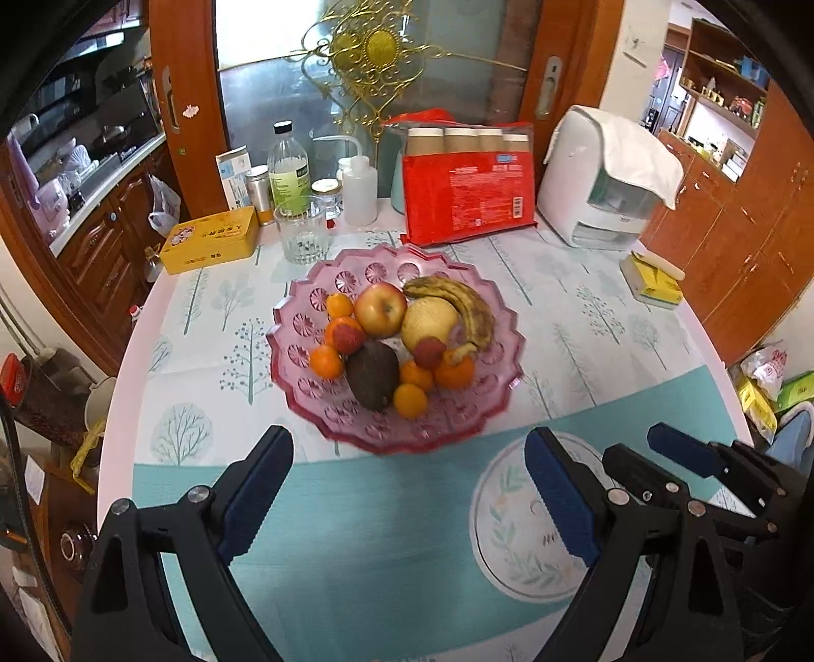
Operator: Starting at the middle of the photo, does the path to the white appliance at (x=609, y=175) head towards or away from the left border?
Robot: away from
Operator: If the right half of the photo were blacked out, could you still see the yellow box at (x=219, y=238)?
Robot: yes
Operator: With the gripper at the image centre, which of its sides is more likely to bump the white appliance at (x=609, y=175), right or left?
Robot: right
